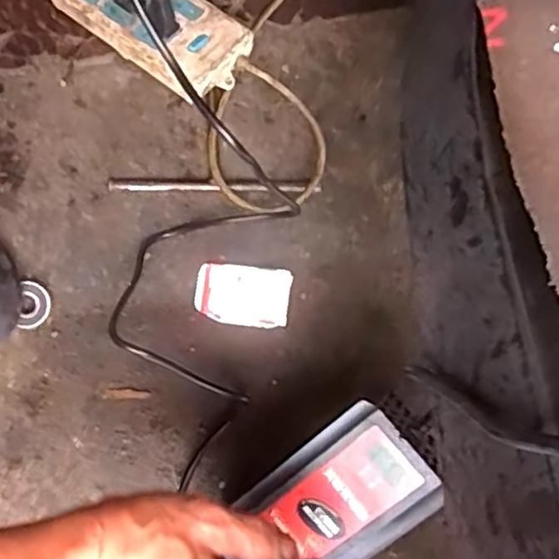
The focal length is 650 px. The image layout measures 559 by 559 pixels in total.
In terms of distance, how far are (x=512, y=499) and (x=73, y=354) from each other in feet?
1.338

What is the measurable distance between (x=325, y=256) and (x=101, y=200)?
0.698ft

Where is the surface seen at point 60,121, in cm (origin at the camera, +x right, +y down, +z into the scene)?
(-21.2, -15.2, 59.0)

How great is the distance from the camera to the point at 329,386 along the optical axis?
0.584 m

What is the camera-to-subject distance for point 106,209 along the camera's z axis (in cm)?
57.7

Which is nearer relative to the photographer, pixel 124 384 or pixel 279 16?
pixel 124 384

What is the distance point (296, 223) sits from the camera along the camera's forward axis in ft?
1.971

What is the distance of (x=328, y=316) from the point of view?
0.604m

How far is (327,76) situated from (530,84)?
420mm

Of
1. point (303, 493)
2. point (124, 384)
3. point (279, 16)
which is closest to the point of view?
point (303, 493)

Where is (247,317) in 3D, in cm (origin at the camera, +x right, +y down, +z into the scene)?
(-3.3, 3.2, 58.2)

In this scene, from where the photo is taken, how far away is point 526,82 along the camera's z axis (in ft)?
0.817

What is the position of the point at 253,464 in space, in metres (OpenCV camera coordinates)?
(-0.027, 0.154, 0.559)

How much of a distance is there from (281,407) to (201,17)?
359mm

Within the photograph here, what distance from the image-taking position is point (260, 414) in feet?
1.887

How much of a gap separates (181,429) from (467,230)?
35.4 cm

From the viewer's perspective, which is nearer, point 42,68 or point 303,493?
point 303,493

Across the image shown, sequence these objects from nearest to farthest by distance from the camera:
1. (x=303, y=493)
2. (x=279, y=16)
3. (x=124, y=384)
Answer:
(x=303, y=493), (x=124, y=384), (x=279, y=16)

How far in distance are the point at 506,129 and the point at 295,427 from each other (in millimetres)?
379

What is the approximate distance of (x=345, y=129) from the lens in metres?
0.630

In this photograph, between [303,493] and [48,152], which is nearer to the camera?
[303,493]

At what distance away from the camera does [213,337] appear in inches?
23.05

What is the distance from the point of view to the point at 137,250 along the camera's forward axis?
1.886ft
